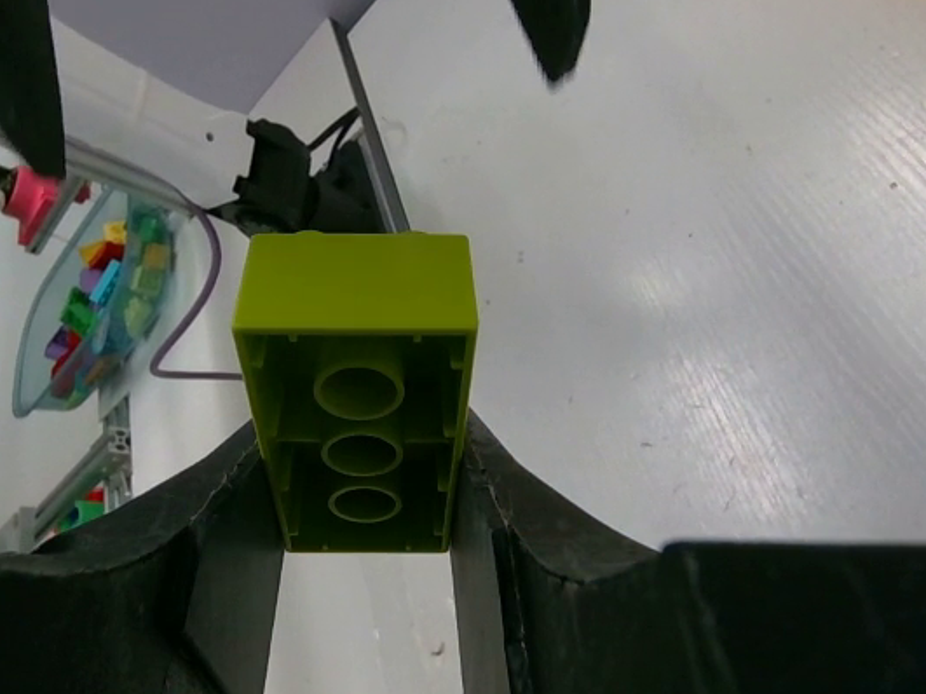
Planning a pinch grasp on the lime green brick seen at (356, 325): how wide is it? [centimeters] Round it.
about 3 centimeters
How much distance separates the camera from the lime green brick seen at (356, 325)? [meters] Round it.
about 0.09 meters
